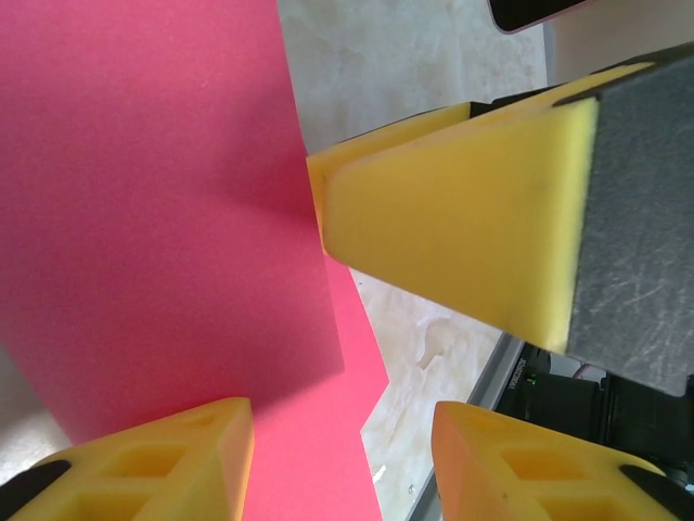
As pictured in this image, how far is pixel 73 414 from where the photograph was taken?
0.081 m

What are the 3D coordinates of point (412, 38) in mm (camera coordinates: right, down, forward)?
(40, -123, 232)

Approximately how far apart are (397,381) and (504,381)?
194mm

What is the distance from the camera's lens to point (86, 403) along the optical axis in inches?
3.18

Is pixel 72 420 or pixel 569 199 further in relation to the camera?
pixel 72 420

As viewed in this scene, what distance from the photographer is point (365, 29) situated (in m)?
0.197

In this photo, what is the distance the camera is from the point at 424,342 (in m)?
0.256

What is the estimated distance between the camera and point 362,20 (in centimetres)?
19.4

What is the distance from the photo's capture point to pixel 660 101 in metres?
0.046

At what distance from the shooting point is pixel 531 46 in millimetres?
418

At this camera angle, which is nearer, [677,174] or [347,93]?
[677,174]

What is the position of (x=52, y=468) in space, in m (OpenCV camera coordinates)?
(-0.042, 0.030, 0.062)

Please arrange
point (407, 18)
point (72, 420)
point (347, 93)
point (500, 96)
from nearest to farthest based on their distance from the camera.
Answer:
point (72, 420), point (347, 93), point (407, 18), point (500, 96)

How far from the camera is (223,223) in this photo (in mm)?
91

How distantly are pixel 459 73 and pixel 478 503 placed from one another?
277mm

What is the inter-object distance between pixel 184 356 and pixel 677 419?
349 millimetres

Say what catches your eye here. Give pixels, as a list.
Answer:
- pink paper [152,217]

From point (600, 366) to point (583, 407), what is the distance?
350 millimetres
